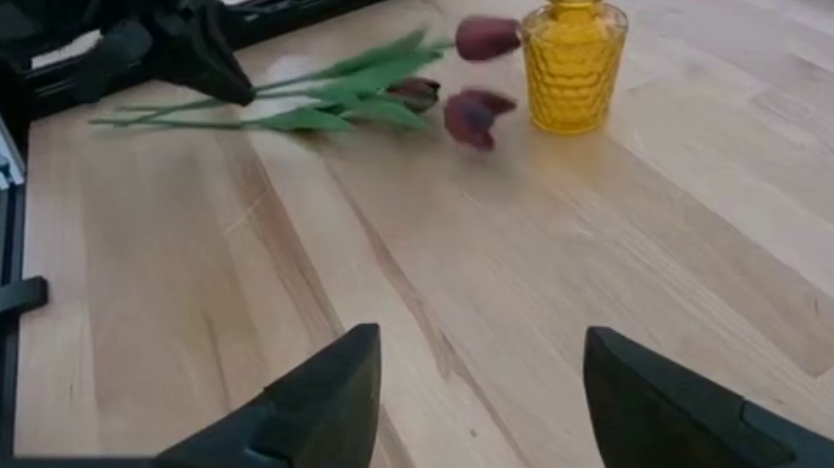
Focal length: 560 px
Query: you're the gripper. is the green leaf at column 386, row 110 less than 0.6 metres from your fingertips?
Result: yes
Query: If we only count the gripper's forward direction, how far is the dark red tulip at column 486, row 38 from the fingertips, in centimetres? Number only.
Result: 38.0
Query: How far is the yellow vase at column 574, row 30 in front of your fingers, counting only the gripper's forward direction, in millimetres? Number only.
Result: 303
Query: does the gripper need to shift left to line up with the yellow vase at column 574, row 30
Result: no
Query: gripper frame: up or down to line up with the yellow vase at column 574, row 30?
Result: up
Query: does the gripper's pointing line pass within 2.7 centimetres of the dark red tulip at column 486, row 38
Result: no
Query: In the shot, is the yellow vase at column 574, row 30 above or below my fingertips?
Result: above
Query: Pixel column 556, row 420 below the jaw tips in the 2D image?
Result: yes
